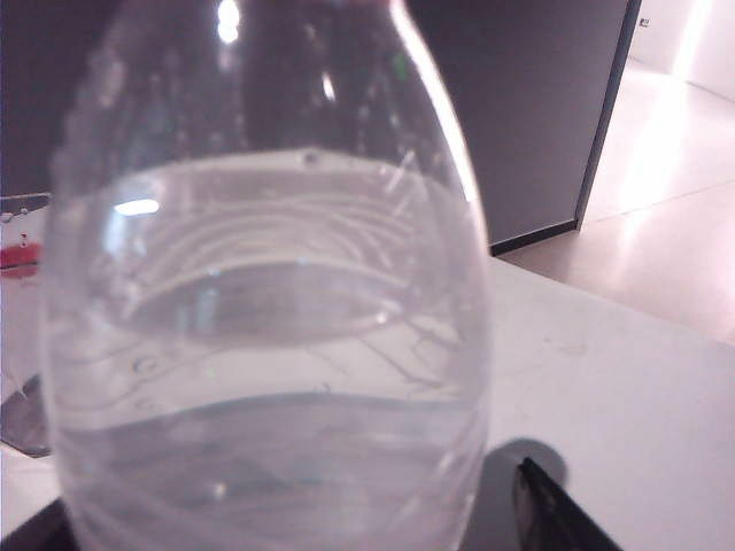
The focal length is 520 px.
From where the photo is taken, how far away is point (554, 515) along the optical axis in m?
0.082

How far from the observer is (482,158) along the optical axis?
1708 millimetres

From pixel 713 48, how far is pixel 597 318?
4.423 m

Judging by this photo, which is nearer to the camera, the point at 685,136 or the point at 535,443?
the point at 535,443

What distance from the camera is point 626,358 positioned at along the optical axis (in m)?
0.327

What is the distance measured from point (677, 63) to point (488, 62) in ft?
11.176

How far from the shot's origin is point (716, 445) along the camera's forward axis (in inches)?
10.51

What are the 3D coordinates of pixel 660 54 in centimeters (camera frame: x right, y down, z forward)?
(229.5, -175.7, 419.4)

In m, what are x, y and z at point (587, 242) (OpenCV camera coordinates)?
(0.905, -0.132, 2.222)

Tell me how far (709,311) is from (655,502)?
6.196ft

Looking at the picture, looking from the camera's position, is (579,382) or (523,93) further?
(523,93)

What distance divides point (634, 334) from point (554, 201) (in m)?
1.806

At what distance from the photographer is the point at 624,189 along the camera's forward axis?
8.604ft

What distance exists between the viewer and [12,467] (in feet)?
0.777

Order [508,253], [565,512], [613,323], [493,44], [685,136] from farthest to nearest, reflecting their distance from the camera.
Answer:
[685,136] > [508,253] > [493,44] > [613,323] > [565,512]

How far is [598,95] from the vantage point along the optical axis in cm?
188.8

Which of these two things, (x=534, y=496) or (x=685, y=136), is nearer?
(x=534, y=496)

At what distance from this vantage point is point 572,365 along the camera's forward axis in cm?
31.9

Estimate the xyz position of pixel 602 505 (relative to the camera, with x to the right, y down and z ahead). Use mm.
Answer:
(102, 103, 234)

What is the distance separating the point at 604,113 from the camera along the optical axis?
194.1 cm

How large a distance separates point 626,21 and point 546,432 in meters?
1.940

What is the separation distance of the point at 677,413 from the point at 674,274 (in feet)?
6.559

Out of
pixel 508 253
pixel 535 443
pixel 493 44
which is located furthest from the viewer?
pixel 508 253
